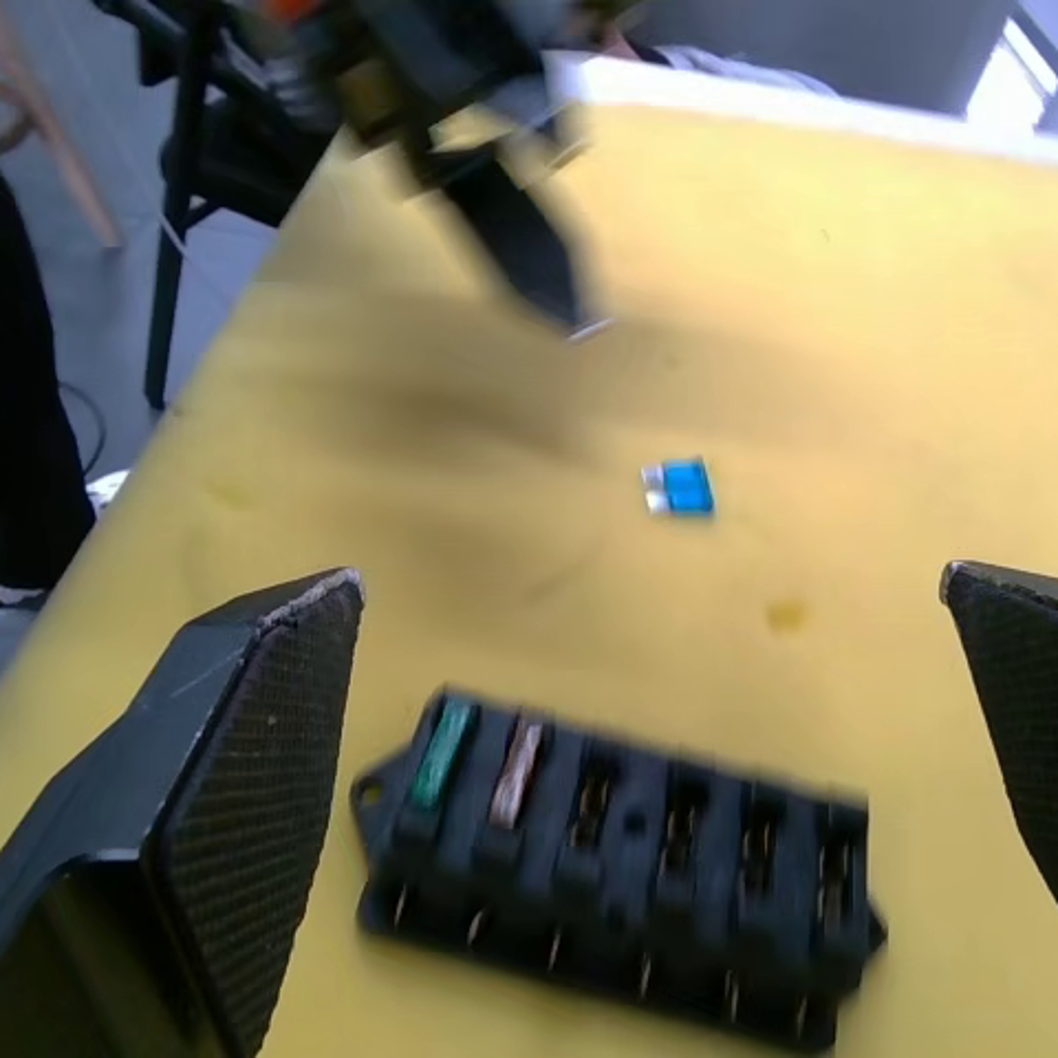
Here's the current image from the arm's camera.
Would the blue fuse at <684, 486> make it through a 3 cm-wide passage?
yes
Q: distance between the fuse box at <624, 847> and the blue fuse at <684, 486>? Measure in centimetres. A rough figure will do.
12
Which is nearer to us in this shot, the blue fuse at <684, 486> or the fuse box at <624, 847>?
fuse box
